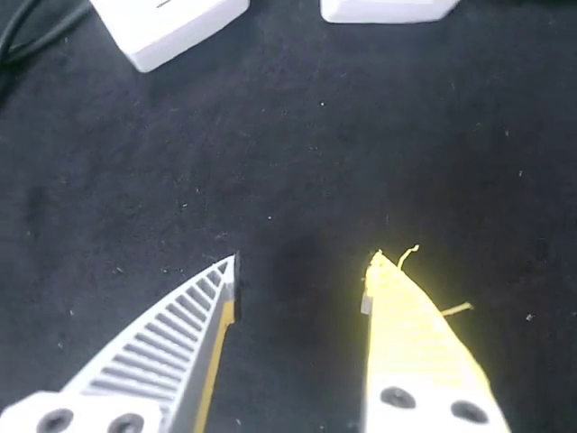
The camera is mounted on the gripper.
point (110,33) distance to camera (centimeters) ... 16.1
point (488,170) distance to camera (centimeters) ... 16.2
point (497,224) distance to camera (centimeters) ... 16.1
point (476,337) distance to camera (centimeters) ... 15.7
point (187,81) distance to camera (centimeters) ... 16.1
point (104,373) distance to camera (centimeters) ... 8.1
